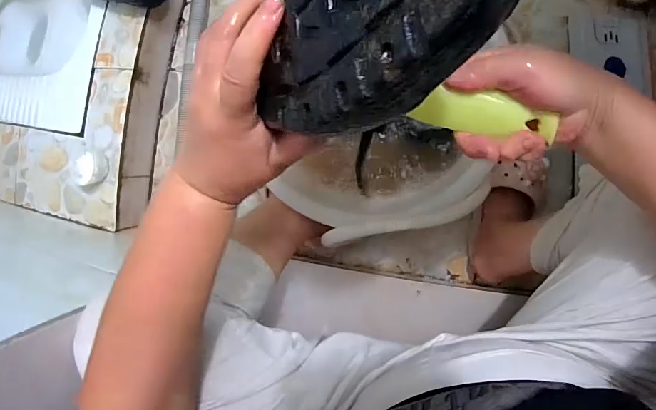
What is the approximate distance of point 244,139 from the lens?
0.767 feet

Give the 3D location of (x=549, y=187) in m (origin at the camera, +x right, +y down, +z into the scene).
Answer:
(0.322, -0.025, 0.582)

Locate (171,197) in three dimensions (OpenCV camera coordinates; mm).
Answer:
(-101, -4, 269)

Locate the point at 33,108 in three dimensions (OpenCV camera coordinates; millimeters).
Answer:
(-577, -175, 692)

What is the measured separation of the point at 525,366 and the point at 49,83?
0.857 m

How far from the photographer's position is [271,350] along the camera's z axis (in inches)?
14.92

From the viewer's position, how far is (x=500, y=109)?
0.256m

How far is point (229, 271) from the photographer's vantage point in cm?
40.9

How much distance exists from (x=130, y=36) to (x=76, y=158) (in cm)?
22.6

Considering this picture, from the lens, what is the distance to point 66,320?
32.8cm

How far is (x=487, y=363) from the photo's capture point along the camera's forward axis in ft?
1.026

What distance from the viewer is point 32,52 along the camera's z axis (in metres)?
0.856

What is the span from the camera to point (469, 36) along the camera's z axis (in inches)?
5.14

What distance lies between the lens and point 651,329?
0.273 metres
